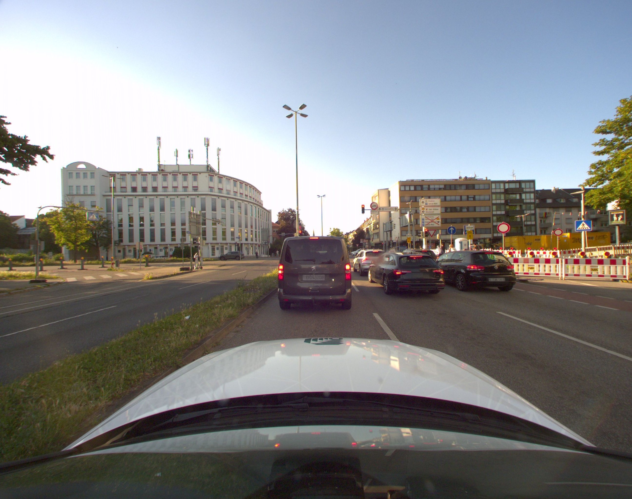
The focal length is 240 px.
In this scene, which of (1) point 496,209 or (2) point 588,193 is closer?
(2) point 588,193

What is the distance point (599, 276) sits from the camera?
422 inches

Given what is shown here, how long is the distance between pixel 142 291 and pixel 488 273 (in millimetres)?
13563

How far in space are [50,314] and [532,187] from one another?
274 feet

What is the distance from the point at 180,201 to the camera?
57325mm

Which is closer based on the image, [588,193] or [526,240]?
[588,193]

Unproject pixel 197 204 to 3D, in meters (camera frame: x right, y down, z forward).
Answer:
(-29.87, -10.56, 57.46)

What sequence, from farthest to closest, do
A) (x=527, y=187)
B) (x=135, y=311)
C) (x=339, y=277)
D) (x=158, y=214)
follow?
(x=527, y=187)
(x=158, y=214)
(x=135, y=311)
(x=339, y=277)

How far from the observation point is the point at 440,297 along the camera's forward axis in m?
7.42

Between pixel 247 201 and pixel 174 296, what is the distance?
62.1 metres

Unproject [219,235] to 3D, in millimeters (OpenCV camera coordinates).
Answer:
(-25343, -3241, 59235)

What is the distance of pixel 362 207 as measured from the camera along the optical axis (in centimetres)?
2215

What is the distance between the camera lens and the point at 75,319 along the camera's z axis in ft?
19.0

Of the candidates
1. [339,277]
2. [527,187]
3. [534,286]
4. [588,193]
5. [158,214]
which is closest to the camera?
[339,277]

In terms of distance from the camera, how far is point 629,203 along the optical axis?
1601cm

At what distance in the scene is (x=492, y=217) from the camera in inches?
2360

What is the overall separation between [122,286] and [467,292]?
16.7 m

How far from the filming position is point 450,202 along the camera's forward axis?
59.6 meters

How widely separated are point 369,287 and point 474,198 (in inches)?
2532

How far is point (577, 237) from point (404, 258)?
147 ft

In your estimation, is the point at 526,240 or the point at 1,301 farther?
the point at 526,240

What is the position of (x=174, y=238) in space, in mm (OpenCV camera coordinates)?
(-38780, -2548, 62915)

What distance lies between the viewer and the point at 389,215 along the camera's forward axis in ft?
219
